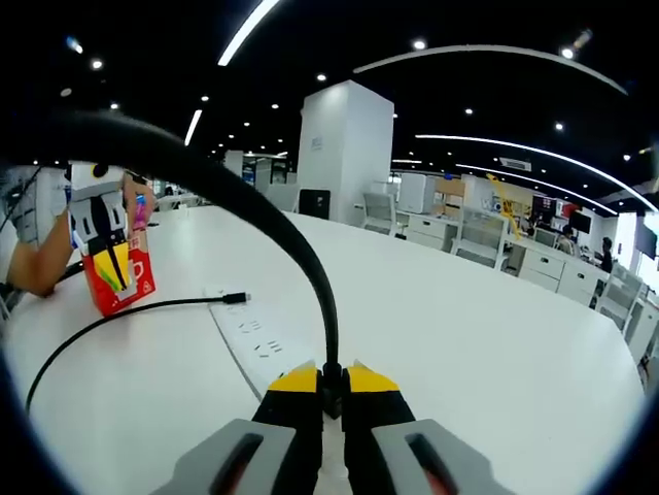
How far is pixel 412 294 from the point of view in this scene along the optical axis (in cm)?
33.7

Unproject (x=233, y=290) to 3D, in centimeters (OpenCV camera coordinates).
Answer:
(-14.7, 4.3, 29.8)

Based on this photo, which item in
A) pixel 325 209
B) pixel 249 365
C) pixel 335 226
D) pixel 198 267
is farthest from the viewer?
pixel 325 209

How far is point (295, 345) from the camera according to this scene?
20.2cm

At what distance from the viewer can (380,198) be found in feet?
7.382

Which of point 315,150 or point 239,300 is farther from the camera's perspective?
point 315,150

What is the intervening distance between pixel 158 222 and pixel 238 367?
1048mm

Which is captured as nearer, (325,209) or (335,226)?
(335,226)

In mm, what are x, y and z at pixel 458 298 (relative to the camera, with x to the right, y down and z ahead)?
(220, 65, 328)

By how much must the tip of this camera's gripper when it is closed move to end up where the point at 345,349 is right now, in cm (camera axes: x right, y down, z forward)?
(0.2, 3.2, 7.8)

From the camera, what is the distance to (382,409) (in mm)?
65

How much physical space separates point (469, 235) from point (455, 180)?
3.408ft

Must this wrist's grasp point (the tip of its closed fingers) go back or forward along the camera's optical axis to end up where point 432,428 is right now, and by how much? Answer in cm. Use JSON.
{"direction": "back", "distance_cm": 8.0}

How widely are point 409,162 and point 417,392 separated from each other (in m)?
5.926

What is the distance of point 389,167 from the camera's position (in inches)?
119.09

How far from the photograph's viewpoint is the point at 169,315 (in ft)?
0.692

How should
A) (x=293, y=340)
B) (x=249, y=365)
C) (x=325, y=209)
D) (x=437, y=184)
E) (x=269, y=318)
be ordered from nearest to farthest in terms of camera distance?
(x=249, y=365), (x=293, y=340), (x=269, y=318), (x=437, y=184), (x=325, y=209)

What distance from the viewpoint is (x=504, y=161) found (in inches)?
147.72

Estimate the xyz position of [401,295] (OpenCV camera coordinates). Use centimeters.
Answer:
(11.0, 5.4, 33.1)

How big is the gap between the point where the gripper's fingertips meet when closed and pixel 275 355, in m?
0.092

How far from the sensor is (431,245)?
6.387 ft

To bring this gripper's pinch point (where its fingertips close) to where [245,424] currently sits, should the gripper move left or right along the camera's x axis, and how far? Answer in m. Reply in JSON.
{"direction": "left", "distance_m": 0.039}

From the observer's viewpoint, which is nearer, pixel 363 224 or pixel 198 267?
pixel 198 267

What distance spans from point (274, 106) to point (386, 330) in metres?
4.443

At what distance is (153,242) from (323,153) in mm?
2714

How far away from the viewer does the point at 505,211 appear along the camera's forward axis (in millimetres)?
1541

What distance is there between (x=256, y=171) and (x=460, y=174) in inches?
230.59
